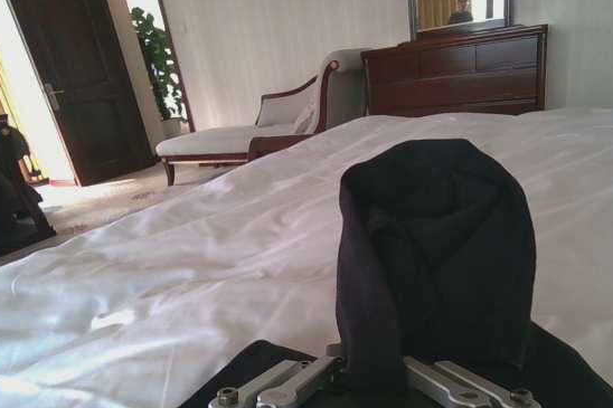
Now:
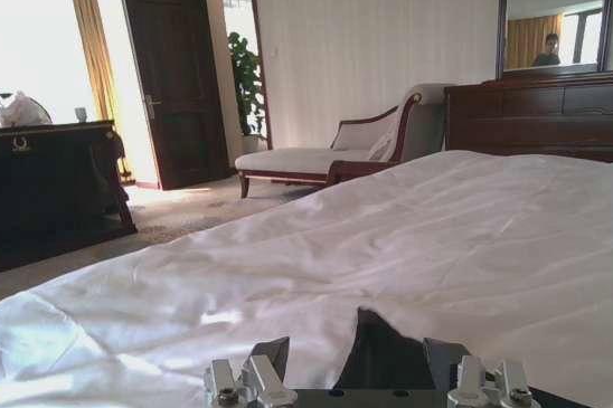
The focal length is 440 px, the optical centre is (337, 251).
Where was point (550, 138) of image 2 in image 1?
[468, 95]
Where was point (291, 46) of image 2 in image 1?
[200, 20]
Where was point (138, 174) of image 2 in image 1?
[50, 172]
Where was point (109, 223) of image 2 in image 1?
[21, 228]
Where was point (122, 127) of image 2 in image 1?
[22, 122]
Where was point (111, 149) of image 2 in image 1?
[11, 147]
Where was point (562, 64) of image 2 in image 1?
[474, 20]
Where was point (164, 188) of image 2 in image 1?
[83, 184]
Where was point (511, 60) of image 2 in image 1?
[427, 19]
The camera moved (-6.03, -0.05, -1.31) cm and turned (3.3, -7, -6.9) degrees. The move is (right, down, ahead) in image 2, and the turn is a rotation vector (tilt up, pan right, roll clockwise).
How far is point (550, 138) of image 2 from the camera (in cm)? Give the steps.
Same point in image 1: (468, 95)
Lens distortion: small
Without the rotation = (468, 95) rotated by (-3.3, 7, 6.9) degrees = (543, 137)
Parallax in x = 543 - 550 = -7 px, too small to triangulate
Depth: about 274.4 cm
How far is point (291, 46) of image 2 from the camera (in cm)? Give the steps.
Same point in image 1: (200, 20)
Lens distortion: small
Without the rotation = (200, 20) rotated by (-3.3, 7, 6.9) degrees = (285, 46)
Parallax in x = 285 - 291 = -6 px, too small to triangulate
Depth: about 418.7 cm
